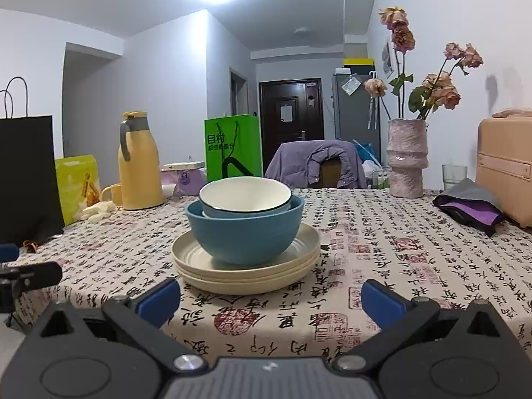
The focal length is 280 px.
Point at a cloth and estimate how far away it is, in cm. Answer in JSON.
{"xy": [296, 163], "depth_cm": 158.2}
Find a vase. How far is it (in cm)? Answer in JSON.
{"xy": [408, 145], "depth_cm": 75.0}
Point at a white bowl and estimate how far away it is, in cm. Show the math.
Pixel: (244, 196)
Edge pixels: (200, 200), (291, 193)
Size in pixels = sqrt((291 - 200)^2 + (200 - 193)^2) = 91 px
Actual size: about 11.5 cm
Depth = focal length * actual size / size in pixels = 280 * 11.5 / 91 = 35.4 cm
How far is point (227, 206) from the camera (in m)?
0.362
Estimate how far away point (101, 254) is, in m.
0.453
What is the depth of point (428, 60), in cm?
124.2
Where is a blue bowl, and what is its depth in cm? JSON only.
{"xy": [248, 242], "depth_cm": 30.0}
